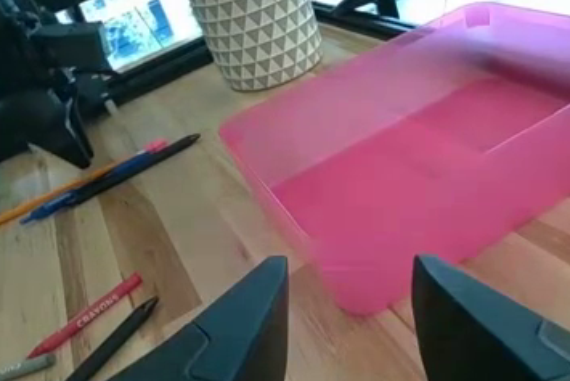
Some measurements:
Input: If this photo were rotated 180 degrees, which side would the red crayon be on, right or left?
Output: Right
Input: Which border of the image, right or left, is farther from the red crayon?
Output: Right
